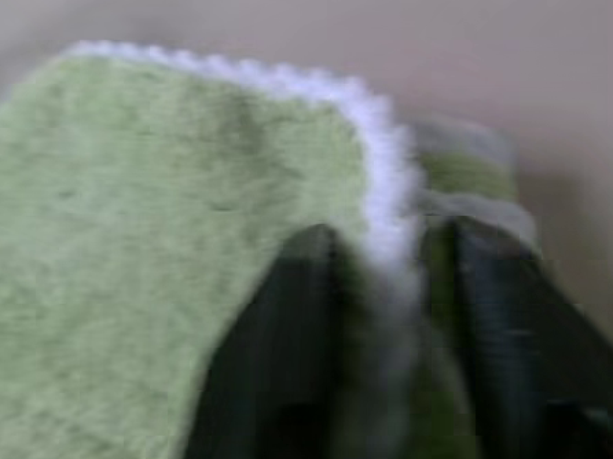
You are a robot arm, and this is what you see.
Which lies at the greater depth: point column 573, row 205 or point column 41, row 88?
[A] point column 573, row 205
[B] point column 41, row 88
B

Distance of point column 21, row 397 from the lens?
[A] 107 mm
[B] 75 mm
A

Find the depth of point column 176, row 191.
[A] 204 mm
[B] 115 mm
B

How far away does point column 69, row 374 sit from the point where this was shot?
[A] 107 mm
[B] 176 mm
A

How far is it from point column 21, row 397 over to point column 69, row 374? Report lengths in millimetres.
10 mm.

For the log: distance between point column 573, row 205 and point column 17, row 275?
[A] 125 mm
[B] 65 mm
A

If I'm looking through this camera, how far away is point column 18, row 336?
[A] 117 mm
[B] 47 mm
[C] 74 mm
A

